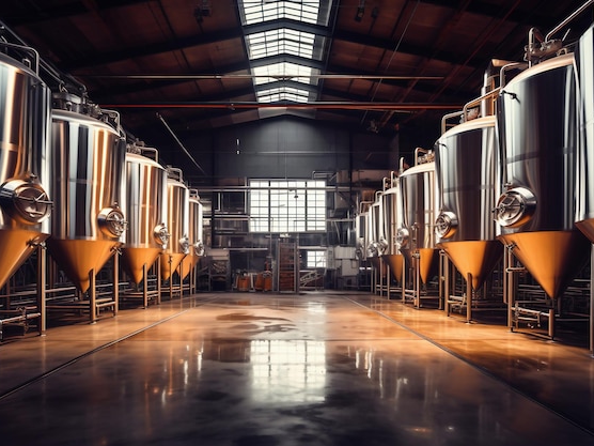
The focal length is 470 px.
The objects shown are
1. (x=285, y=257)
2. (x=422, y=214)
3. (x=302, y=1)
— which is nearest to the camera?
(x=422, y=214)

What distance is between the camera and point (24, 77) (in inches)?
205

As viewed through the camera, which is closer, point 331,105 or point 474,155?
point 474,155

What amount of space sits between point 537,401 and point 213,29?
1242cm

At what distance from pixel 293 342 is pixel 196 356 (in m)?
1.32

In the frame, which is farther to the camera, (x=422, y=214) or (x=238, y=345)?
(x=422, y=214)

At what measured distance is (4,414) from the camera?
2.94 meters

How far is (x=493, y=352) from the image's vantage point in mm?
5080

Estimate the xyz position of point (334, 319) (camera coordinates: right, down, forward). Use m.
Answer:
(0.67, 1.69, 8.33)

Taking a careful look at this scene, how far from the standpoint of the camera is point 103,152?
282 inches

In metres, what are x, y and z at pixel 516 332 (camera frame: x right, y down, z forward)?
(3.08, 1.53, 6.66)

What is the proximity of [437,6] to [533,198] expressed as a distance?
7.25 metres

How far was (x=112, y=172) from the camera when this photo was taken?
7398mm

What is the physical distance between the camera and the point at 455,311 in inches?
390

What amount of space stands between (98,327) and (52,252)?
1.31m

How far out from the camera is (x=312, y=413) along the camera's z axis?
298cm

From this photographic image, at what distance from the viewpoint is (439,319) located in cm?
826

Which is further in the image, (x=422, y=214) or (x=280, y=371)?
(x=422, y=214)

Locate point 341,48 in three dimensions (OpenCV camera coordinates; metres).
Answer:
(1.34, -5.27, 14.31)

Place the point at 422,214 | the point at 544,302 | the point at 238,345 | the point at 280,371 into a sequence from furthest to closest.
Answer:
the point at 422,214, the point at 544,302, the point at 238,345, the point at 280,371

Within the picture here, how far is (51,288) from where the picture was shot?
31.2 feet

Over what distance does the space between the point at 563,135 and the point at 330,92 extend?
45.8 feet

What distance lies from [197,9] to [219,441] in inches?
410
